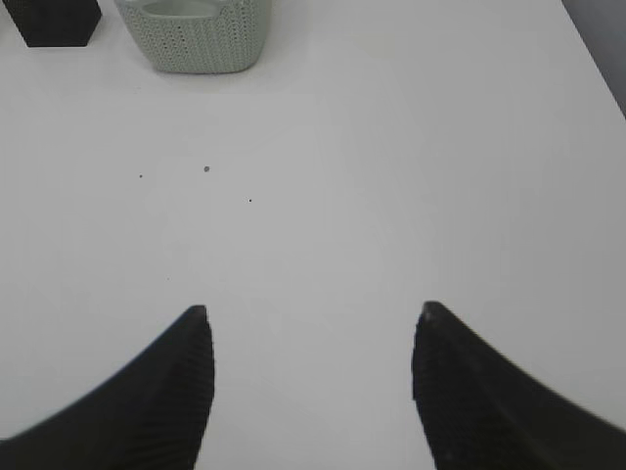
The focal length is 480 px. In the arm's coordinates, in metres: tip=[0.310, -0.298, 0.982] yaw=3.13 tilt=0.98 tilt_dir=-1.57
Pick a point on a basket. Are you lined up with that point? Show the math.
Basket: at (197, 35)
Spot straight below the gripper: (309, 437)
Gap right in the image ≈ -0.110 m
Gap up in the image ≈ 0.369 m
Image right, in the arm's axes = (cos(yaw), sin(yaw)) = (cos(3.13), sin(3.13)) = (-1.000, 0.012)
Image up, in the arm's axes = (-sin(yaw), cos(yaw)) = (-0.012, -1.000)
Move = gap right * image right + gap up * image up = -0.110 * (-1.000, 0.012) + 0.369 * (-0.012, -1.000) = (0.106, -0.370) m
Goal = tip + move = (0.310, -0.298) + (0.106, -0.370) = (0.416, -0.668) m
Length of the move = sqrt(0.106^2 + (-0.370)^2) = 0.385 m
Lined up (within 0.02 m)? 0.385 >= 0.02, so no
